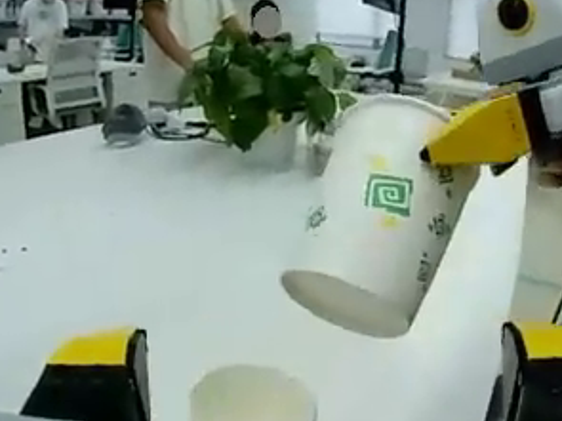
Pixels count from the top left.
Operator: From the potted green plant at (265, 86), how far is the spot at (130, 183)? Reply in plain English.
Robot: The Euclidean distance from the potted green plant at (265, 86) to the spot at (130, 183) measures 339 mm.
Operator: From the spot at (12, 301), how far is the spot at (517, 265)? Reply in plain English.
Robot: The Euclidean distance from the spot at (12, 301) to the spot at (517, 265) measures 699 mm.
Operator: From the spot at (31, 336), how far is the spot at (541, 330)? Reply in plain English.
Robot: The Euclidean distance from the spot at (31, 336) to the spot at (541, 330) measures 456 mm.
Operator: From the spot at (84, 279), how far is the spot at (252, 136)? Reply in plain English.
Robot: The Euclidean distance from the spot at (84, 279) to the spot at (252, 136) measures 499 mm.
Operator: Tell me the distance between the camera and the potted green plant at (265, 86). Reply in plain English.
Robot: From where the picture was taken, the potted green plant at (265, 86) is about 783 mm away.
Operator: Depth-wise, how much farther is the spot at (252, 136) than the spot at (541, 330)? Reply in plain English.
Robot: The difference in camera distance, the spot at (252, 136) minus the spot at (541, 330), is 771 mm.
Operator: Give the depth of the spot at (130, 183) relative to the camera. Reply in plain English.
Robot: From where the picture was taken, the spot at (130, 183) is about 778 mm away.
